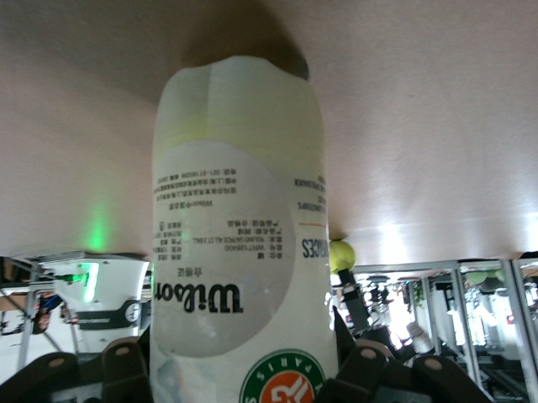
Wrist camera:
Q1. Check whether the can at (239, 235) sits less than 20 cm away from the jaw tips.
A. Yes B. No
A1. A

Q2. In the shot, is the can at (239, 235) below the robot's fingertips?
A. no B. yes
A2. A

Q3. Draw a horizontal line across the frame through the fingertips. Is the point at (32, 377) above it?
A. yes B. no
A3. B

